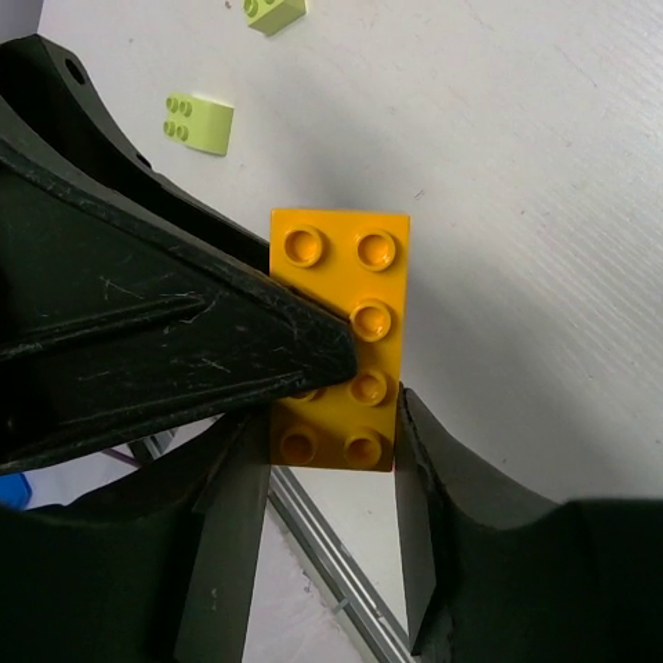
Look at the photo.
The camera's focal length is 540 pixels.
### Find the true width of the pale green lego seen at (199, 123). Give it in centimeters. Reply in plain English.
From the image, the width of the pale green lego seen at (199, 123) is estimated at 3.2 cm.

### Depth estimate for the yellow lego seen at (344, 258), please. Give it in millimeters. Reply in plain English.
The yellow lego seen at (344, 258) sits 124 mm from the camera.

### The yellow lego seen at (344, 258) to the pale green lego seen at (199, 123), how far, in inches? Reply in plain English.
From the yellow lego seen at (344, 258) to the pale green lego seen at (199, 123) it is 11.4 in.

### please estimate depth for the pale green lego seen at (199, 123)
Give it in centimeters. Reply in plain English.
Relative to the camera, the pale green lego seen at (199, 123) sits at a depth of 36.2 cm.

